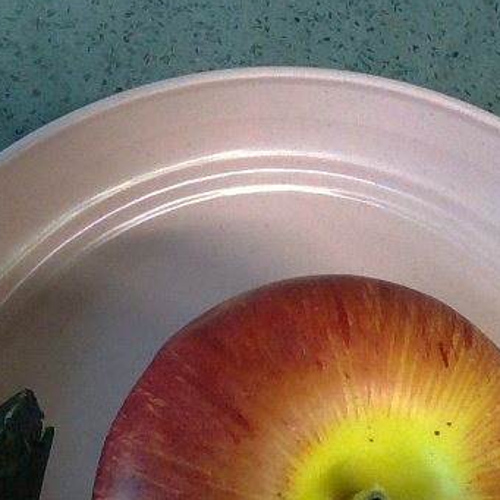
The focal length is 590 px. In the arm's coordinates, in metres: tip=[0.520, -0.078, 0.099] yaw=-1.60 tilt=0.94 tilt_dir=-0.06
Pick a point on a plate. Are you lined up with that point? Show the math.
Plate: at (194, 194)
Spot straight below the gripper: (275, 398)
Error right in the image ≈ -0.016 m
Error up in the image ≈ 0.057 m
Image right, in the arm's axes = (cos(yaw), sin(yaw)) = (cos(-1.60), sin(-1.60)) = (-0.029, -1.000)
Image up, in the arm's axes = (-sin(yaw), cos(yaw)) = (1.000, -0.029)
Move = error right × image right + error up × image up = -0.016 × (-0.029, -1.000) + 0.057 × (1.000, -0.029) = (0.057, 0.014) m
New position = tip + move = (0.520, -0.078) + (0.057, 0.014) = (0.577, -0.064) m
Distance to move = √(0.057² + 0.014²) = 0.059 m
Lined up (within 0.02 m)? 0.059 ≥ 0.02, so no
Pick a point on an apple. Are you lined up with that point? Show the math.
Apple: at (342, 458)
Spot straight below the gripper: (275, 398)
Error right in the image ≈ 0.004 m
Error up in the image ≈ -0.013 m
Image right, in the arm's axes = (cos(yaw), sin(yaw)) = (cos(-1.60), sin(-1.60)) = (-0.029, -1.000)
Image up, in the arm's axes = (-sin(yaw), cos(yaw)) = (1.000, -0.029)
Move = error right × image right + error up × image up = 0.004 × (-0.029, -1.000) + (-0.013) × (1.000, -0.029) = (-0.013, -0.004) m
New position = tip + move = (0.520, -0.078) + (-0.013, -0.004) = (0.507, -0.082) m
Distance to move = √((-0.013)² + (-0.004)²) = 0.014 m
Lined up (within 0.02 m)? 0.014 < 0.02, so yes
